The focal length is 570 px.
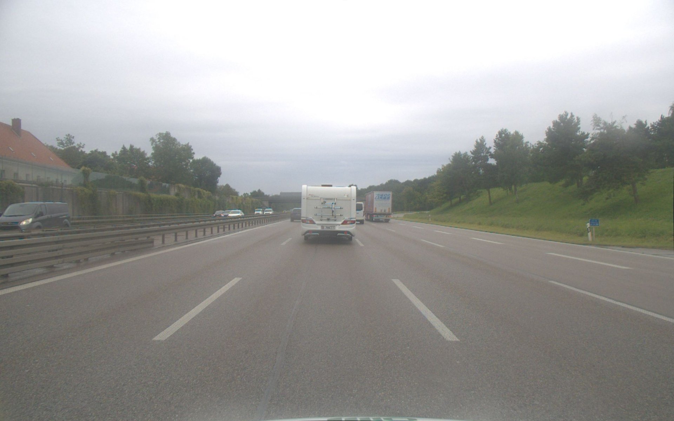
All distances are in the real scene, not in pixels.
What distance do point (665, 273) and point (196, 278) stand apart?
11771 millimetres

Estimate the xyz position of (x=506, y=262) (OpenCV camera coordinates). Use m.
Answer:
(4.89, 1.57, 16.94)

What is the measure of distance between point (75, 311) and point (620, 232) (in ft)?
103

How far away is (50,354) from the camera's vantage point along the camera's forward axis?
19.1ft

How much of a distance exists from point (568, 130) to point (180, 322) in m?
63.9

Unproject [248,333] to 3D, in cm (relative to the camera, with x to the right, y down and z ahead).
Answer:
(-115, 148, 693)

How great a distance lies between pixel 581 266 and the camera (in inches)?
643

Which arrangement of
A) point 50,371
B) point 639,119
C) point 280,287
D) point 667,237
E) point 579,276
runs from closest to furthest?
point 50,371, point 280,287, point 579,276, point 667,237, point 639,119

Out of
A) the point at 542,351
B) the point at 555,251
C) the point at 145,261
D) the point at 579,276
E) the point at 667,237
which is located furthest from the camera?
the point at 667,237

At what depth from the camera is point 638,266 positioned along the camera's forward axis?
657 inches

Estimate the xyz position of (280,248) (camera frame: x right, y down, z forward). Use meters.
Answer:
(-2.36, 1.52, 21.69)

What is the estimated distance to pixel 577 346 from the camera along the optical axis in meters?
6.39

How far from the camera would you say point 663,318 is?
326 inches

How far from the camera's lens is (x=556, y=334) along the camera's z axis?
23.4ft

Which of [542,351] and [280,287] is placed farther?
[280,287]

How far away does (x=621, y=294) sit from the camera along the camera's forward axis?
420 inches

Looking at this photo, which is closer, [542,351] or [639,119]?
[542,351]

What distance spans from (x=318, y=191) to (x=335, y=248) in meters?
2.96

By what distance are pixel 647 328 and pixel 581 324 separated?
0.82m

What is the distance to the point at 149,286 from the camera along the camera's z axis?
10913mm

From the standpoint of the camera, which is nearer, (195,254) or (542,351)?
(542,351)

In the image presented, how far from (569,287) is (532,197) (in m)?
69.6

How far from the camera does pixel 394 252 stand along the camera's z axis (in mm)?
20546
